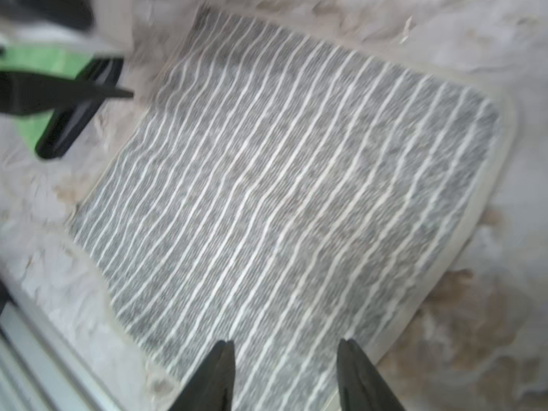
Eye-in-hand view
To set a cup down right next to the green dishcloth at pixel 55,61, which side of the image should it go on, right or left?
=> Left.
Which side of the gripper, left or right, faces toward the green dishcloth at pixel 55,61 in the camera image?
=> Left.
